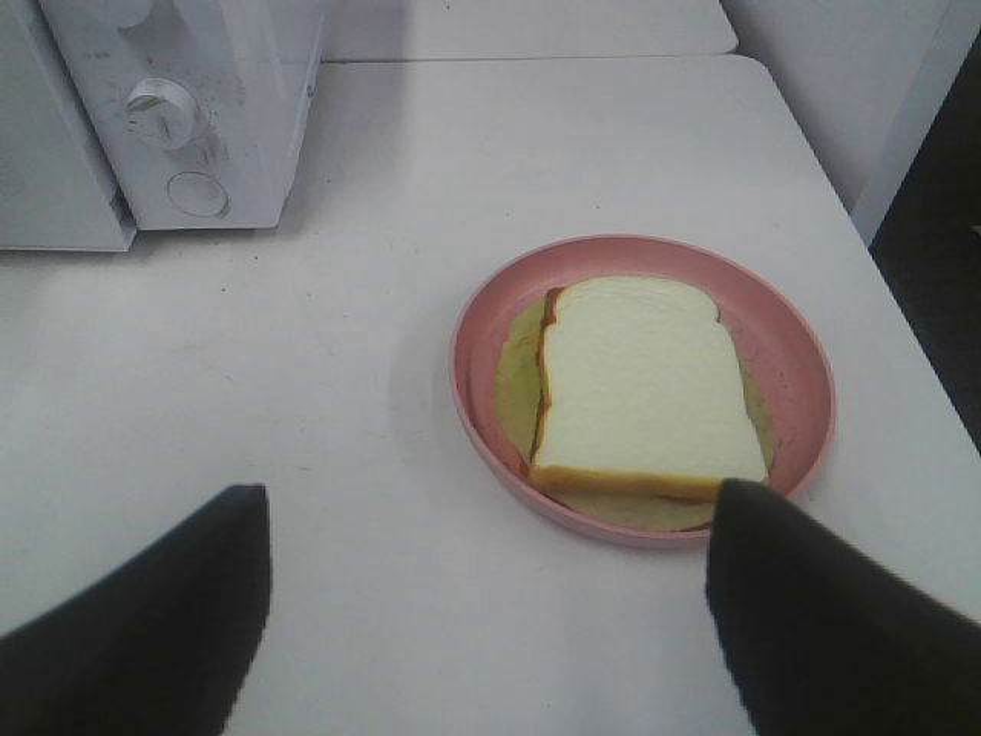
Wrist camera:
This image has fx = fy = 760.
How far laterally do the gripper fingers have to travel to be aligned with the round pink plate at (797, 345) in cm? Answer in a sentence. Relative to the jaws, the side-to-side position of the round pink plate at (797, 345) is 18.2 centimetres right.
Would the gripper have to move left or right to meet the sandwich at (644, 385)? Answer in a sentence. The lateral correction needed for the sandwich at (644, 385) is to the right.
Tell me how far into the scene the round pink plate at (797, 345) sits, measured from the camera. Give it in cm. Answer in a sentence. Looking through the camera, the round pink plate at (797, 345) is about 44.0 centimetres away.
